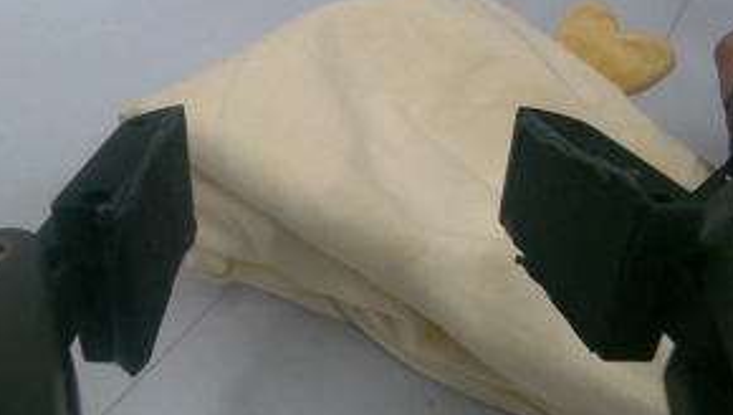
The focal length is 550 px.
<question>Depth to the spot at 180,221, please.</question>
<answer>about 4.0 inches</answer>
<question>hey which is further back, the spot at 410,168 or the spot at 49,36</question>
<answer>the spot at 49,36</answer>
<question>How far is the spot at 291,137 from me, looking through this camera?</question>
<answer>about 6.7 inches</answer>
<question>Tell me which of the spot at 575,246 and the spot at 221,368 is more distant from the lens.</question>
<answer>the spot at 221,368</answer>
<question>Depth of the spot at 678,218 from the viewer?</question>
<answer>about 3.1 inches</answer>
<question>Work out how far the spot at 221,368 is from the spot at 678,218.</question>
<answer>about 5.4 inches</answer>
